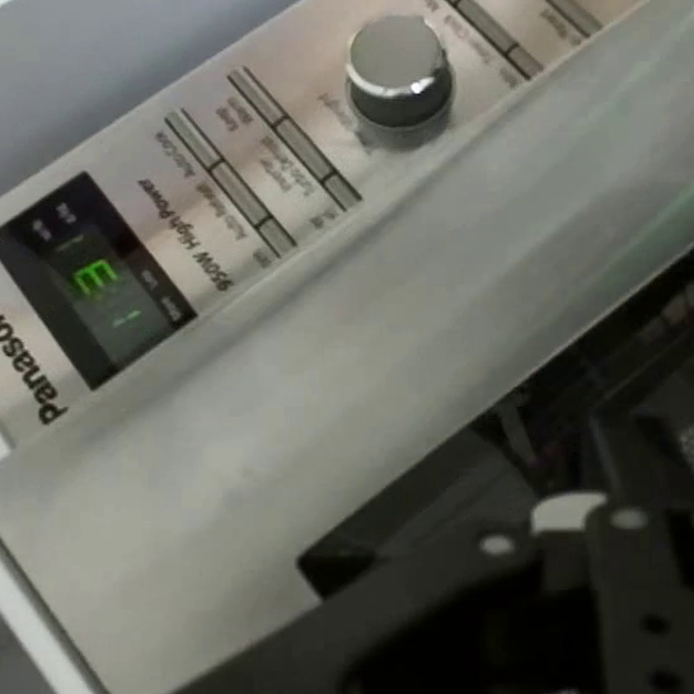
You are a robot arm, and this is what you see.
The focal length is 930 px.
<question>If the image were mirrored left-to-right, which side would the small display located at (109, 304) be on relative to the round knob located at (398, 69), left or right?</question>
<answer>right</answer>
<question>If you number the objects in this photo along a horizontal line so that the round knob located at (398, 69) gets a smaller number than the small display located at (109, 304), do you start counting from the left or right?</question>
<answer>right</answer>
